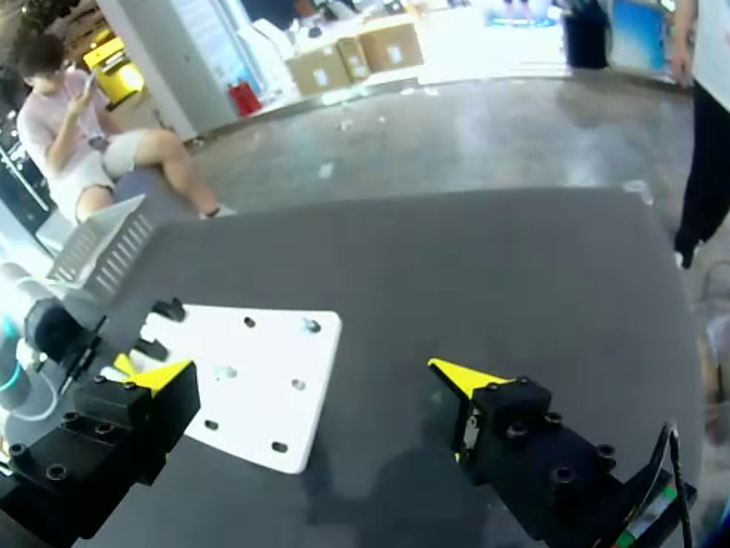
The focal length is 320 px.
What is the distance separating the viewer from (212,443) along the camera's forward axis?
24.5cm

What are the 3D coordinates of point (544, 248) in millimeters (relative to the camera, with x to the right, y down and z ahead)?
(185, -23, 283)

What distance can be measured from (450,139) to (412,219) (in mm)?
1558

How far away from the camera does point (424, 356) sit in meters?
0.260

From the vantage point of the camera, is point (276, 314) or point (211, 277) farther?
point (211, 277)

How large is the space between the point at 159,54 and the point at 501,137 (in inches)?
123.02

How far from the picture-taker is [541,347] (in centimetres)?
23.0

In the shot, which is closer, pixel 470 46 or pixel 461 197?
pixel 461 197

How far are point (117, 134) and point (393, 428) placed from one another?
1632mm

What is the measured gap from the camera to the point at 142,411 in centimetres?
6.0

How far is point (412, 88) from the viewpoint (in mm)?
2330

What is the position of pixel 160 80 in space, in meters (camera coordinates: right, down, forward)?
(-2.013, -1.965, 2.223)

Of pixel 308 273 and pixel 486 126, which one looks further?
pixel 486 126

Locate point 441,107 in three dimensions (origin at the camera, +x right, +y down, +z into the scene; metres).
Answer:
(0.581, -1.167, 1.967)

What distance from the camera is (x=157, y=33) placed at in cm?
181.8

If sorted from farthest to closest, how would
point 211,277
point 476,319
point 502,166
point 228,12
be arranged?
point 228,12, point 502,166, point 211,277, point 476,319

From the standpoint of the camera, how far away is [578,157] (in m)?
1.281

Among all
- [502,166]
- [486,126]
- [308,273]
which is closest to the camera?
[308,273]

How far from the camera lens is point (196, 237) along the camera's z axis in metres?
0.482

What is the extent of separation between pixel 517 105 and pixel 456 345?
6.973ft

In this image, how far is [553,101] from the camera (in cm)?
165.7

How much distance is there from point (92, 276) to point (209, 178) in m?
2.274

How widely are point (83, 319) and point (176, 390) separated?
2.041 feet
